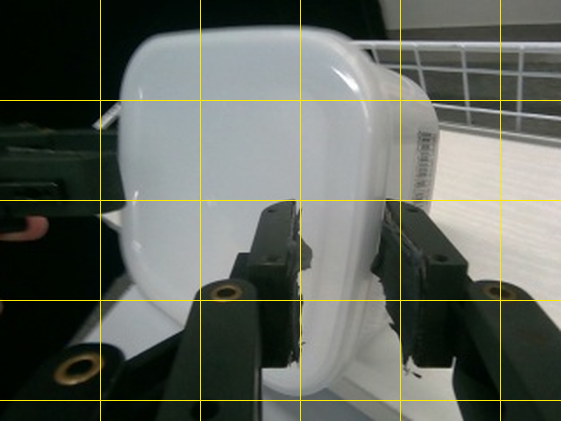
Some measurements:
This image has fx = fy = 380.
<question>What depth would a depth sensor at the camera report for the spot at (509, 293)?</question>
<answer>Roughly 6.9 centimeters</answer>
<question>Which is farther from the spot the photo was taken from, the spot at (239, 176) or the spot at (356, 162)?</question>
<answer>The spot at (239, 176)</answer>
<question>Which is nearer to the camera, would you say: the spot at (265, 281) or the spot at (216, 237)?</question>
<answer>The spot at (265, 281)</answer>
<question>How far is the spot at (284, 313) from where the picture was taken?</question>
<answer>Roughly 7.8 centimeters</answer>
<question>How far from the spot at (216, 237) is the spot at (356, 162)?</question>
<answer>Roughly 9.2 centimeters</answer>
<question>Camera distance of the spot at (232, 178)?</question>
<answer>Roughly 16.6 centimeters</answer>
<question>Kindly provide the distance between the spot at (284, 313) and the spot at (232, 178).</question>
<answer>Roughly 9.7 centimeters</answer>
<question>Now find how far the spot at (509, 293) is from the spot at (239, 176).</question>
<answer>Roughly 11.6 centimeters</answer>
